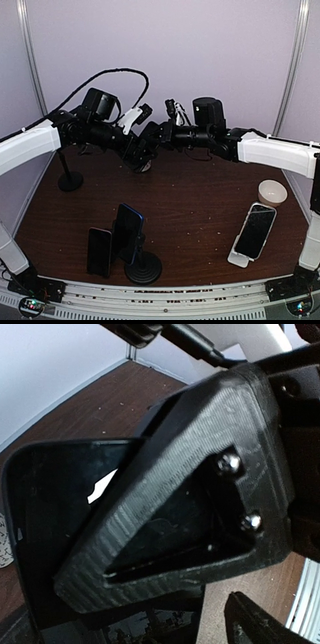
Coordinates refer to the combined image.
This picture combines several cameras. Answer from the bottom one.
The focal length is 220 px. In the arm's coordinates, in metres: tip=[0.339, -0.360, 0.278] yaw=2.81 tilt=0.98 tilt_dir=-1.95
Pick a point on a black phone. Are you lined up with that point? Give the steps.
Black phone: at (45, 524)
Going straight down, the gripper lands at: (140, 607)
Error right in the picture ≈ -0.032 m
Error up in the picture ≈ 0.021 m
Picture right, in the arm's axes = (cos(yaw), sin(yaw)) = (cos(2.81), sin(2.81)) = (-0.946, 0.326)
Picture up, in the arm's axes = (-sin(yaw), cos(yaw)) = (-0.326, -0.946)
Move = error right × picture right + error up × picture up = -0.032 × (-0.946, 0.326) + 0.021 × (-0.326, -0.946) = (0.023, -0.030) m
Goal = tip + move = (0.339, -0.360) + (0.023, -0.030) = (0.362, -0.390) m
Length of the move = √(0.023² + (-0.030)²) = 0.038 m
Lined up (within 0.02 m)? 0.038 ≥ 0.02, so no
